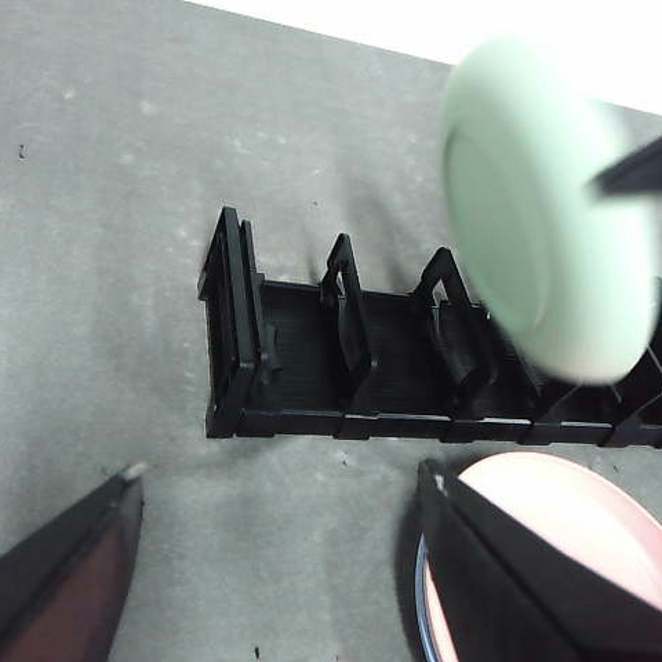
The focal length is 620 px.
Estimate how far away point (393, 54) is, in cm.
74.3
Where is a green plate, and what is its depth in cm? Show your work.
Pixel: (539, 207)
Opposite edges: (492, 39), (606, 382)
Size in the image = √((606 − 492)² + (382 − 39)²) = 361 px
True size ≈ 16.9 cm
Depth = focal length × true size / size in the image = 620 × 16.9 / 361 = 29.0 cm
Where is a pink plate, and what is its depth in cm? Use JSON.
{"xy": [582, 530], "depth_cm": 40.7}
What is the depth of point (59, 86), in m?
0.527
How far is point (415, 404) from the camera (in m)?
0.424
